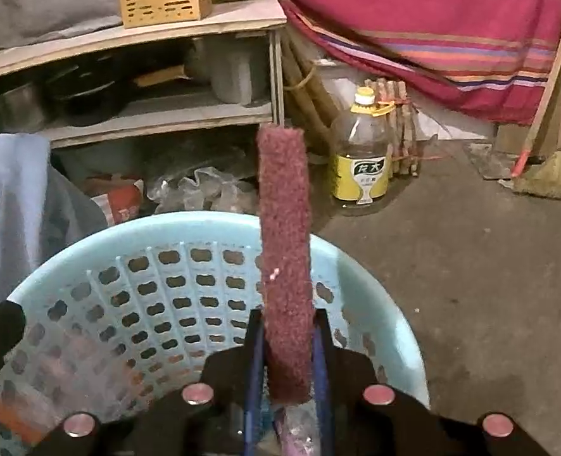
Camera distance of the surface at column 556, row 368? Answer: Its depth is about 656 mm.
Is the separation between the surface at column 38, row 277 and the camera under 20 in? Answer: Yes.
